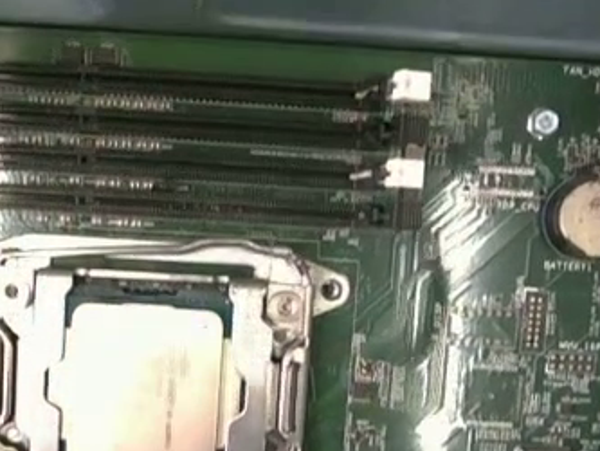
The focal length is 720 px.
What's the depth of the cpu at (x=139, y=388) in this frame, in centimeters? 17.6 cm
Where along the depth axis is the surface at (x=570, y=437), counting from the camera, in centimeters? 20.2 cm
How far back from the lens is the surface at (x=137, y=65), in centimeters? 18.7 cm
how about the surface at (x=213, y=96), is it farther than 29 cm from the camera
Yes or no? no
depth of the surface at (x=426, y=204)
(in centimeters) 19.8 cm
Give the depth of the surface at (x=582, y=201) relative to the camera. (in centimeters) 19.8 cm
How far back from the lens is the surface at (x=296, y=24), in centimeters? 18.8 cm
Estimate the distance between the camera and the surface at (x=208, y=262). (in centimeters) 18.6 cm
